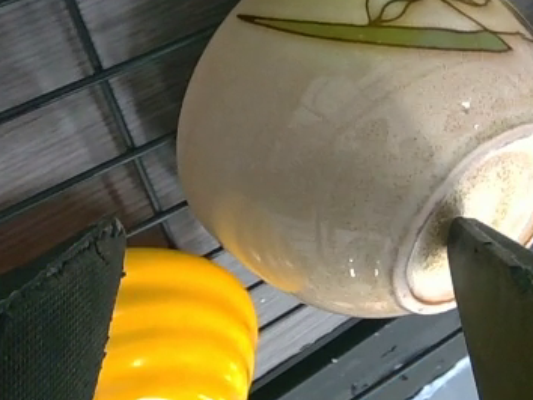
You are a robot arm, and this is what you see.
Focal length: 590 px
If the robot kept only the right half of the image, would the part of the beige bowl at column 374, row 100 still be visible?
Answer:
yes
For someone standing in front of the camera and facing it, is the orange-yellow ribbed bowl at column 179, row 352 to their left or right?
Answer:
right
